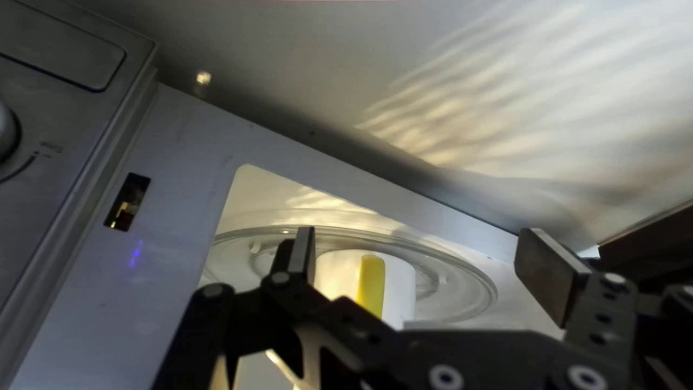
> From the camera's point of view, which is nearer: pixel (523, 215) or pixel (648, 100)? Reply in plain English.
Pixel (648, 100), it seems.
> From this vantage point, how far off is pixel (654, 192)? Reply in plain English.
The depth is 24.5 centimetres.
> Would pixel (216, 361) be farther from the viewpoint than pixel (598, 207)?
no
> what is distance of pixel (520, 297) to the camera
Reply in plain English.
Close to 31.7 centimetres.
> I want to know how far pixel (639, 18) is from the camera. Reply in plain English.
14.9 centimetres or so.
